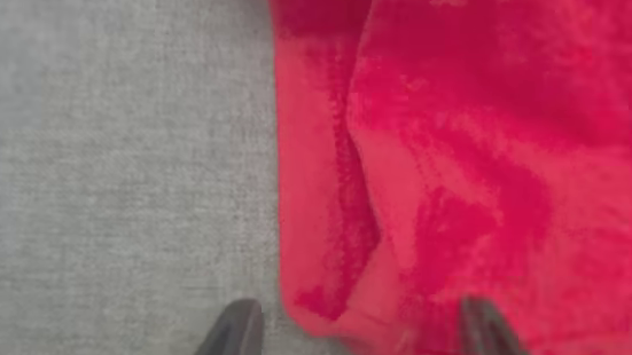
How far does the surface at (79, 21) lie from the point of view of this shot?
A. 261 mm
B. 132 mm
C. 1015 mm
D. 514 mm
=> B.
Work out how far the surface at (79, 21) is from the surface at (402, 324).
A. 147 mm
B. 62 mm
C. 225 mm
D. 95 mm
=> D.
the surface at (341, 267) or the surface at (37, 29) nearer to camera
A. the surface at (341, 267)
B. the surface at (37, 29)
=> A.
Estimate the true distance between the surface at (341, 267) and the surface at (414, 258).
=> 14 mm.
How far does the surface at (531, 332) sit from the surface at (37, 29)?
A. 121 mm
B. 57 mm
C. 27 mm
=> A.
I want to know how far the surface at (414, 258) is from the camera.
A. 54 mm
B. 103 mm
C. 196 mm
=> B.
Depth reading at the surface at (402, 324)?
A. 55 mm
B. 100 mm
=> B.
